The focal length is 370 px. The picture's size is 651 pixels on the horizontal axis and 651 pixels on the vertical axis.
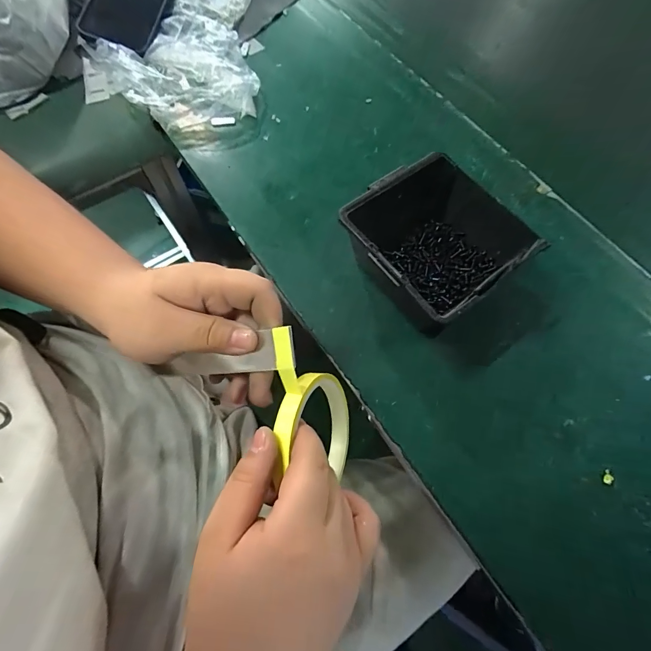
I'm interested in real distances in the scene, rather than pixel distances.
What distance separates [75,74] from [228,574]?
0.524 m

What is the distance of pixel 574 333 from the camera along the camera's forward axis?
1.043 feet

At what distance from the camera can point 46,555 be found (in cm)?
17.4

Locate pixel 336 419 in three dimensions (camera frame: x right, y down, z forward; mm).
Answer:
(9, 70, 274)

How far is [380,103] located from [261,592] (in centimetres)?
45.8

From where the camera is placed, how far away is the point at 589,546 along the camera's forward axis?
10.02 inches

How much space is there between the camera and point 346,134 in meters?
0.404

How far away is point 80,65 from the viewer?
16.64 inches

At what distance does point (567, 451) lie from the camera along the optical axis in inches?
10.84

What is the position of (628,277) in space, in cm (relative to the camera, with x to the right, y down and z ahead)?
(27.8, -4.4, 33.8)

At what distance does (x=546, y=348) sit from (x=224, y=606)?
0.294 meters

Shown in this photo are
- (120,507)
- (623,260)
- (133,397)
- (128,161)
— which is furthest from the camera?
(128,161)

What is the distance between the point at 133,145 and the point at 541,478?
1.588 feet

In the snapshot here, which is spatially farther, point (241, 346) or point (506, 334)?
point (506, 334)

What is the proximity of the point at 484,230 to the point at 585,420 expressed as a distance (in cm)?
17.3

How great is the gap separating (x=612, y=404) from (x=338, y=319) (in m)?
0.230

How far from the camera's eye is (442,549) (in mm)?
368

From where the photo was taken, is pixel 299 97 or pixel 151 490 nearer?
pixel 151 490

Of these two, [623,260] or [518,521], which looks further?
[623,260]

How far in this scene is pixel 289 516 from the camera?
0.172 metres

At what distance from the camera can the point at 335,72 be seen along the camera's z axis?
44.3 cm

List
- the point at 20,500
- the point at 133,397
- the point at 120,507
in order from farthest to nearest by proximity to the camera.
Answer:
the point at 133,397
the point at 120,507
the point at 20,500

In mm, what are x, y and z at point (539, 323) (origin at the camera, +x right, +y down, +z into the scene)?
(185, -1, 319)
